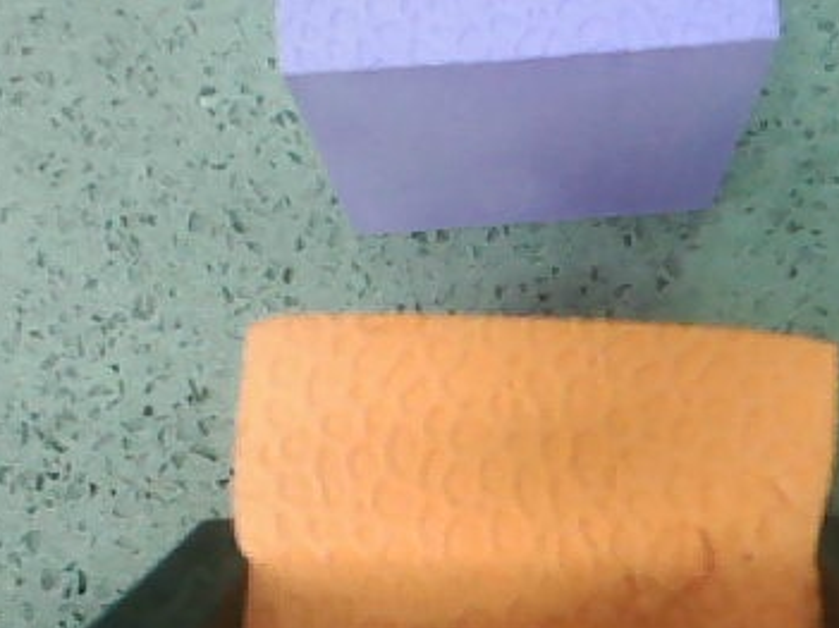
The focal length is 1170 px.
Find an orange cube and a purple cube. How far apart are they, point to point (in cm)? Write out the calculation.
Orange cube: pixel (534, 524), depth ≈ 10.6 cm
Purple cube: pixel (507, 10), depth ≈ 14.1 cm
Offset across the image ≈ 5.6 cm
Depth offset = 14.1 − 10.6 = 3.5 cm
Distance = √(offset across the image² + depth offset²) = √(5.6² + 3.5²) = 6.6 cm
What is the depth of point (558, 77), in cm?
14.6
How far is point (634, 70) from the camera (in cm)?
14.5
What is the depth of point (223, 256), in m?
0.20
